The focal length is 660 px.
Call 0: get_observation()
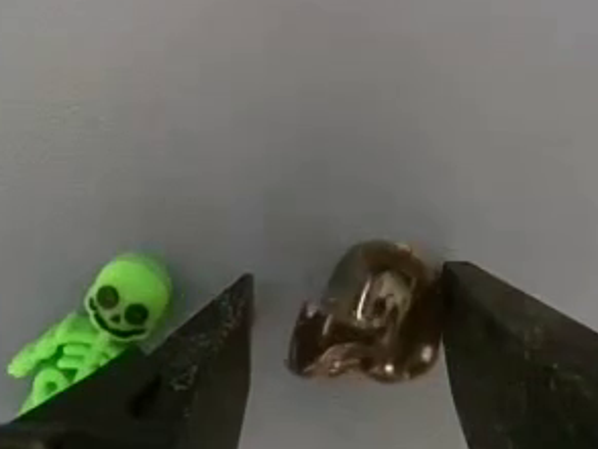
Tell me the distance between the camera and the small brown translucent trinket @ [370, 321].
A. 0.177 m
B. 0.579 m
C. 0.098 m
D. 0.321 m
C
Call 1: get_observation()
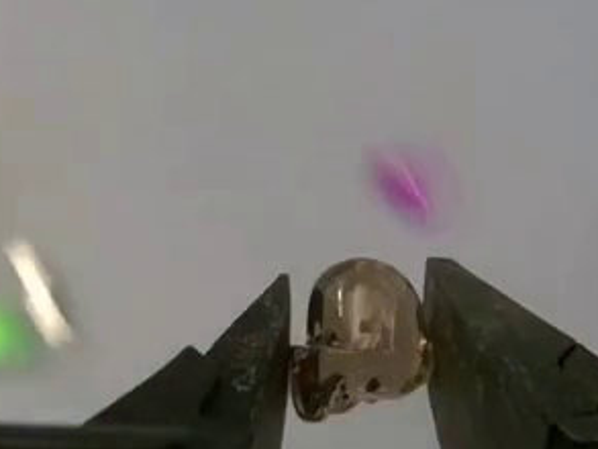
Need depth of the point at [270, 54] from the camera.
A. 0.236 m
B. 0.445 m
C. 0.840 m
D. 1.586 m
A
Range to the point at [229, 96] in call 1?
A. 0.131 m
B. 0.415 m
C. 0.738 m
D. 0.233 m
D
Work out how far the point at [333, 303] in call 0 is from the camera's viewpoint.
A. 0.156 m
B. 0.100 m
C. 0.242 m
B
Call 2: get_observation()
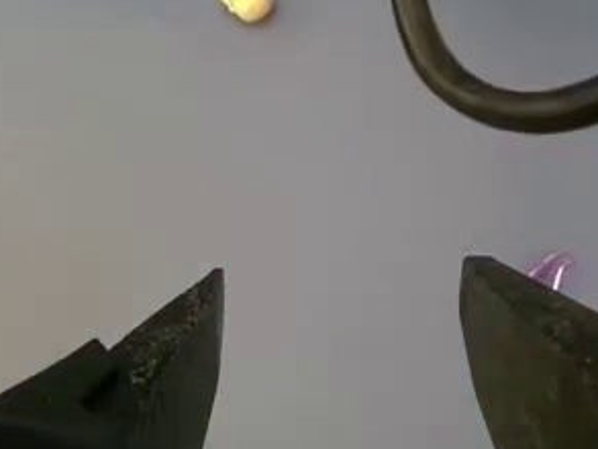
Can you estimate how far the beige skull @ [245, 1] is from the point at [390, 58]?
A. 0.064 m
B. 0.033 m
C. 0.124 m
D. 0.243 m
A
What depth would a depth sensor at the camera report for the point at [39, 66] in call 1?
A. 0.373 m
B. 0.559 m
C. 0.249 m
C
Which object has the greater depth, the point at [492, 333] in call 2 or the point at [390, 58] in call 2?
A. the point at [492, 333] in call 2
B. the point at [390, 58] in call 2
B
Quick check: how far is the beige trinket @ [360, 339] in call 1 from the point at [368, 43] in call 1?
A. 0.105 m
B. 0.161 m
B
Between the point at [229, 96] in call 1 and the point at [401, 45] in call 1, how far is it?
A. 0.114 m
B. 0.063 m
B
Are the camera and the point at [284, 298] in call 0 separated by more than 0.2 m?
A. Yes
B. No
B
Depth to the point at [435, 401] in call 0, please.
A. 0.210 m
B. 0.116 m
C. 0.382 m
B
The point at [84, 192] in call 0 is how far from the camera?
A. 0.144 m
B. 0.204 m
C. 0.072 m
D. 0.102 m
D
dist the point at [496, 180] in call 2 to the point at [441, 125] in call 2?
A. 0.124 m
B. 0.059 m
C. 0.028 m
C
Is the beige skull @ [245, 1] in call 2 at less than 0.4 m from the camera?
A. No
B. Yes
B
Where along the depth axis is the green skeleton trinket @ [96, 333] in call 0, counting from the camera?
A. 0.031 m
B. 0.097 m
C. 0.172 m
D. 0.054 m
B
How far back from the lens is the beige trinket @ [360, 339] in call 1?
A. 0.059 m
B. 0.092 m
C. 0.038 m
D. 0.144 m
B
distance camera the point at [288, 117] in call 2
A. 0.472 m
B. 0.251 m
B
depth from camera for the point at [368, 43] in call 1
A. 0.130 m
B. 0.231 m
B
